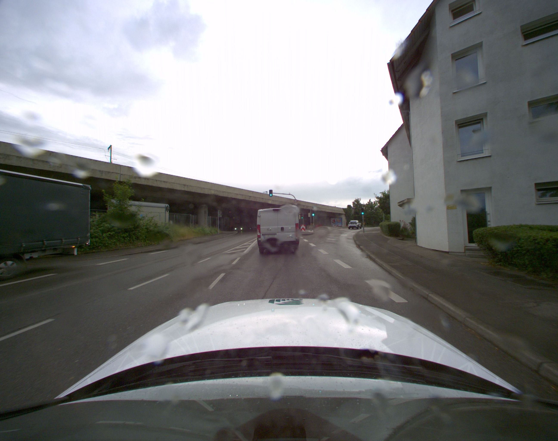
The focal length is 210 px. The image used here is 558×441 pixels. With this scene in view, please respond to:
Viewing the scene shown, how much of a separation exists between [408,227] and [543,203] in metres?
11.0

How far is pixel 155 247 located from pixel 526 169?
59.8 feet

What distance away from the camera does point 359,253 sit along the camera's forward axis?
9930 millimetres

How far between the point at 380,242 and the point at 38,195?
15.6 meters

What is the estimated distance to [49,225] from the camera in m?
7.31

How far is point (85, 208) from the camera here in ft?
28.2

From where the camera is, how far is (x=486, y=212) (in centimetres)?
776

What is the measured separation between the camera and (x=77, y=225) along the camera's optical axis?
27.0 feet

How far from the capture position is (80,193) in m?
8.43

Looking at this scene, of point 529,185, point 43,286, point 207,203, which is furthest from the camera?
point 207,203

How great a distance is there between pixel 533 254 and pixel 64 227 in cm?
1425

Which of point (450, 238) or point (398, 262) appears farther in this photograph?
point (450, 238)

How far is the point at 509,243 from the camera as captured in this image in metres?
5.33

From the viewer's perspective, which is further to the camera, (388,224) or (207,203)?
(207,203)

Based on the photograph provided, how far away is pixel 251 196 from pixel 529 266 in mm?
34095

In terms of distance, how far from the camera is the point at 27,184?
6678 millimetres

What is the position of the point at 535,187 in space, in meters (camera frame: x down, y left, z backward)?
(-1.05, -8.60, -7.11)

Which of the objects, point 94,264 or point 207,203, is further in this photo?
point 207,203

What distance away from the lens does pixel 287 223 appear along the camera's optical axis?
386 inches

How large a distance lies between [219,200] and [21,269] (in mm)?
28570

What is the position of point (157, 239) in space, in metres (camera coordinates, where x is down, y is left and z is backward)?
(1.48, 9.31, -15.51)

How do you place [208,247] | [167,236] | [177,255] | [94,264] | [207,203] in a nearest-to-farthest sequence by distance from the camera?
[94,264]
[177,255]
[208,247]
[167,236]
[207,203]

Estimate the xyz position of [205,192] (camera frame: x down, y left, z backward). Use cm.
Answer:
(-386, 1110, -3012)
